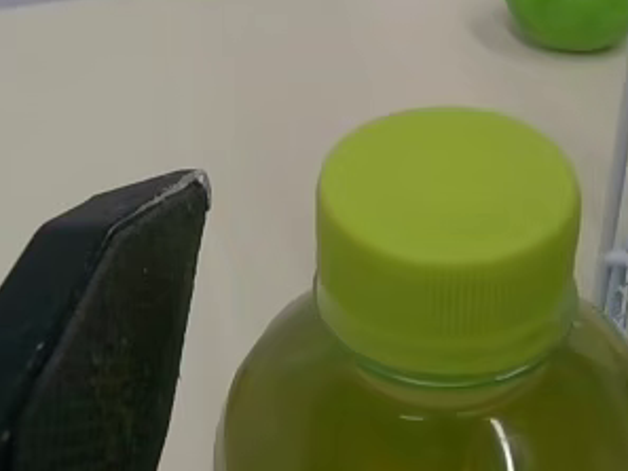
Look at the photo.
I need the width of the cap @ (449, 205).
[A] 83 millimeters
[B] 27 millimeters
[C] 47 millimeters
[B]

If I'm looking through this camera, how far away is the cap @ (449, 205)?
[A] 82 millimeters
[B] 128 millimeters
[A]

